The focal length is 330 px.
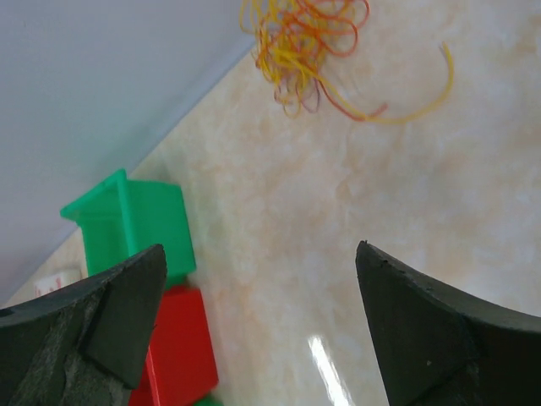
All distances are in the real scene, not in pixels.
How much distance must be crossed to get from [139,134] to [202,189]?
11.9 centimetres

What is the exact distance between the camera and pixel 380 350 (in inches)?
4.67

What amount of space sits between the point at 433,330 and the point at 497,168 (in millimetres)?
179

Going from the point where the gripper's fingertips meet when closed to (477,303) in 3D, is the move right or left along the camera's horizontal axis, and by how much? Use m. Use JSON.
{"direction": "right", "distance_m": 0.057}

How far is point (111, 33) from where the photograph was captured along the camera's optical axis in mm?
278

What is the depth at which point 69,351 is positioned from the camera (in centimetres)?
7.4

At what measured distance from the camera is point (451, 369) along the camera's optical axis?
74 mm

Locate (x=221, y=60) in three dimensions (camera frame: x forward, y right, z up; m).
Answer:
(0.351, -0.052, 0.154)

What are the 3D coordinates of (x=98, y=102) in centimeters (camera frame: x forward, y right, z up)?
(34.0, -17.8, 10.7)

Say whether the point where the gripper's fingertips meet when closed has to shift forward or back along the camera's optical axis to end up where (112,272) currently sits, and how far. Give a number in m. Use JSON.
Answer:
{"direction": "back", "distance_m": 0.044}

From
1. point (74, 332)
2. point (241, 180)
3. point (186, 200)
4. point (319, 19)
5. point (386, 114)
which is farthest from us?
point (186, 200)

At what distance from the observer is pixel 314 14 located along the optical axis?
0.28 m

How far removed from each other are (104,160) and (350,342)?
0.36 m

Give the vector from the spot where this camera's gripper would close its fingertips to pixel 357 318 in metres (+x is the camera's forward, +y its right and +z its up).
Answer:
(0.115, 0.074, -0.070)

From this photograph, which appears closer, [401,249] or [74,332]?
[74,332]

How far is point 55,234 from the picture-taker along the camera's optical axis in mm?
552

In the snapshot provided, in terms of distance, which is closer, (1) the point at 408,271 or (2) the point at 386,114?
(1) the point at 408,271

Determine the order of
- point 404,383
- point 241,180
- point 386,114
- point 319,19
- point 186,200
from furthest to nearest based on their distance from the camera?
point 186,200 > point 241,180 > point 319,19 > point 386,114 > point 404,383

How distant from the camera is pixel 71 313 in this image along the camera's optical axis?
75 mm

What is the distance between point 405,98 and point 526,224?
0.12 meters

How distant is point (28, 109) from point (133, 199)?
13.1cm

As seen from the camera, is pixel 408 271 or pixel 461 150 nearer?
pixel 408 271

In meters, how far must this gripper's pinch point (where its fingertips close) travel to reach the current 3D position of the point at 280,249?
0.16

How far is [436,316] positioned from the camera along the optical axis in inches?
3.18

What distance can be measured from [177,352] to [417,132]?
0.28m

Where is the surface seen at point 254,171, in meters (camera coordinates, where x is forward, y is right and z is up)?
(0.328, -0.016, 0.034)

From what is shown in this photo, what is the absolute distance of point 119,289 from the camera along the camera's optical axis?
99 millimetres
